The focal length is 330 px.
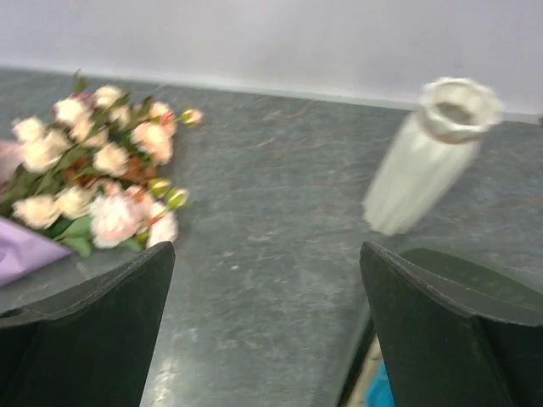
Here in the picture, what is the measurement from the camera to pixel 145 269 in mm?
118

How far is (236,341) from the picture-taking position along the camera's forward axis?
44.1 centimetres

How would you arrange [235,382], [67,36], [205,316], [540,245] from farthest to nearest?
[67,36] → [540,245] → [205,316] → [235,382]

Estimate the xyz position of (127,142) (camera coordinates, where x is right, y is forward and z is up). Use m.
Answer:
(-0.218, 0.505, 0.095)

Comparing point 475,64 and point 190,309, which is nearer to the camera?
point 190,309

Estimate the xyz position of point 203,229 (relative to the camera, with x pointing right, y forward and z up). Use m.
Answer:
(-0.104, 0.518, -0.039)

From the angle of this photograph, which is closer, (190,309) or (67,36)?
(190,309)

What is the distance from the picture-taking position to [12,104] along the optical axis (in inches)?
25.81

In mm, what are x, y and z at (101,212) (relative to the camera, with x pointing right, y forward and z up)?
(-217, 425, -10)

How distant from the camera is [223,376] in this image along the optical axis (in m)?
0.422

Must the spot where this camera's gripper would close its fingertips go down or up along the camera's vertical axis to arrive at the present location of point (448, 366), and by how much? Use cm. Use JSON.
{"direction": "down", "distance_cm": 1.7}

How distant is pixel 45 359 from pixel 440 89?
1.226ft

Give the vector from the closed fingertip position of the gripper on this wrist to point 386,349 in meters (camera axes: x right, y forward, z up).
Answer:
(0.043, -0.032, -0.031)

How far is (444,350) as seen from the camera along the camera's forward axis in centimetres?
7.9

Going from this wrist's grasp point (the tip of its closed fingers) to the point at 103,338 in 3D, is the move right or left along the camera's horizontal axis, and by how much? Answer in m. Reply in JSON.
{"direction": "left", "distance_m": 0.042}

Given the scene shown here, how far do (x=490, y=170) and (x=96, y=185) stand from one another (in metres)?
0.628

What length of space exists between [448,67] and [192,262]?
540 mm

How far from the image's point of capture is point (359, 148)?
1.913ft

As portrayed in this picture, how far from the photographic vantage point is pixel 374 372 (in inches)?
15.12

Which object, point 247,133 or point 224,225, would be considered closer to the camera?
point 224,225

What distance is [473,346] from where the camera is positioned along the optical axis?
6.8 centimetres

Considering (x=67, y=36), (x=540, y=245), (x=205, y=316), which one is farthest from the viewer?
(x=67, y=36)

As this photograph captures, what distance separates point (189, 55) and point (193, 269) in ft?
1.340

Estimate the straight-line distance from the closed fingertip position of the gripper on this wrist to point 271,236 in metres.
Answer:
0.362

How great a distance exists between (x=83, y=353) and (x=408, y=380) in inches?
3.57

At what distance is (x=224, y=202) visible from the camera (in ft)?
1.770

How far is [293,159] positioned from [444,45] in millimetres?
308
